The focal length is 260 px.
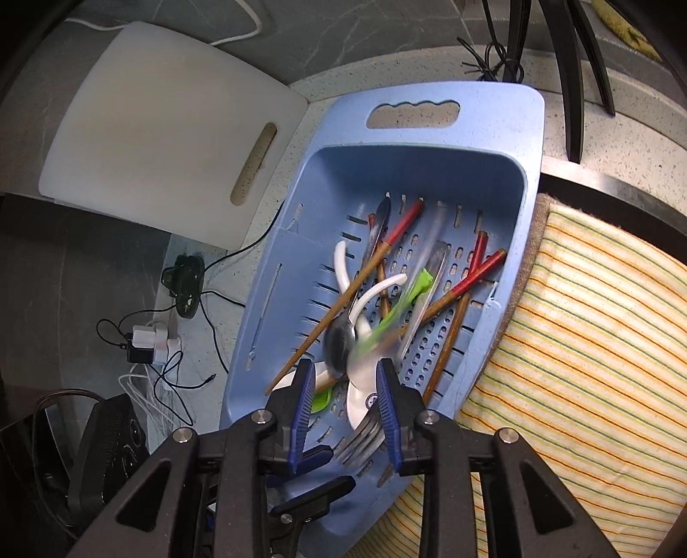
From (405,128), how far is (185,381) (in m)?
0.58

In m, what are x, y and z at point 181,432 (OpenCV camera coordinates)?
(-0.052, 0.042, 0.064)

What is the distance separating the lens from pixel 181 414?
475 millimetres

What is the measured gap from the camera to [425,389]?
0.18 metres

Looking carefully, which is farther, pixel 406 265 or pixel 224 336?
pixel 224 336

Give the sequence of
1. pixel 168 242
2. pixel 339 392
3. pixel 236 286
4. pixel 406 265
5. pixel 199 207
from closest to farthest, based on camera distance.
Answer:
pixel 406 265
pixel 339 392
pixel 199 207
pixel 236 286
pixel 168 242

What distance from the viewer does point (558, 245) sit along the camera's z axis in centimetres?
12.2

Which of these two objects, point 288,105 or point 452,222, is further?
point 288,105

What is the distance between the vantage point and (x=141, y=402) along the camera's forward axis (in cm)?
54.0

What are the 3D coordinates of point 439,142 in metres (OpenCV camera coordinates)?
(0.055, -0.091, 0.128)

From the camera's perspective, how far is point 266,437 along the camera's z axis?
0.07 m

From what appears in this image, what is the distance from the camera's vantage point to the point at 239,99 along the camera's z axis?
28.0cm

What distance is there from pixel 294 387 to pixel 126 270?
60.8 centimetres

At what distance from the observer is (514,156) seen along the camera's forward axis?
0.10m

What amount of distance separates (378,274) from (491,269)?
0.09 meters

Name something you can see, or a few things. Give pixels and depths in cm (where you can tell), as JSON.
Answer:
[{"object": "white ceramic soup spoon", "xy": [365, 397], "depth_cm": 19.6}, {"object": "pale blue perforated plastic basket", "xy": [430, 163], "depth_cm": 15.1}, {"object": "blurred fork", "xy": [361, 438]}]

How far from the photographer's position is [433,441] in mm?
68

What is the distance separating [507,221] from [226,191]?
35.1cm
